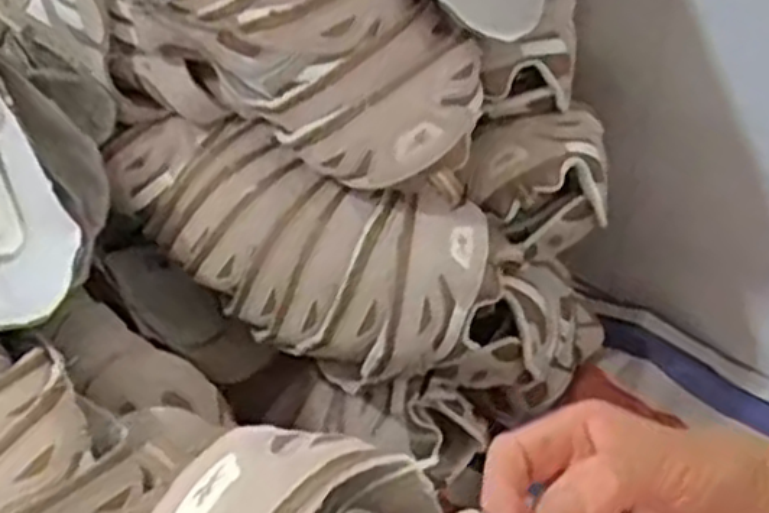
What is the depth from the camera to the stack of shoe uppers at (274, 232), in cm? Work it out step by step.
Edge pixels: (109, 175), (471, 313)
Actual span across the line of sight ≈ 32.0 cm
Apparent span = √((471 - 109)² + (313 - 175)²) = 387 px
Focal length ≈ 940 px
Distance from the camera = focal length × actual span / apparent span = 940 × 32.0 / 387 = 77.7 cm
